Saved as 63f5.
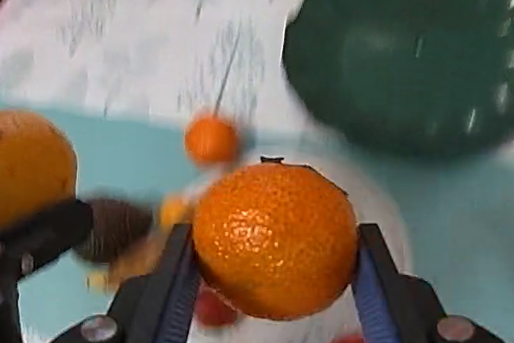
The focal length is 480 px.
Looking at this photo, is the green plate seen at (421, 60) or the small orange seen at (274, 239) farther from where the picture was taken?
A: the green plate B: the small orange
A
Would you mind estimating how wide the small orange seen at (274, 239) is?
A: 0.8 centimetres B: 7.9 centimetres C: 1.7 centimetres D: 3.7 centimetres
D
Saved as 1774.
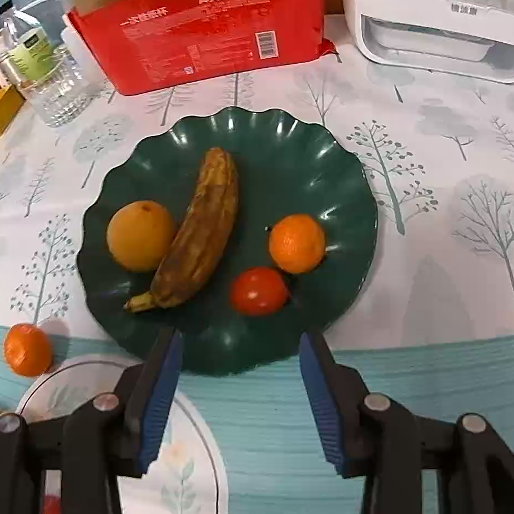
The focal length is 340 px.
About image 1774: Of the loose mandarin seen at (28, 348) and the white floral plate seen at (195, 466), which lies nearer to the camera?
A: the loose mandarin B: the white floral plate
B
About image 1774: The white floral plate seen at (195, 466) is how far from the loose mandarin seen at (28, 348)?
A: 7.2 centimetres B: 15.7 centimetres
B
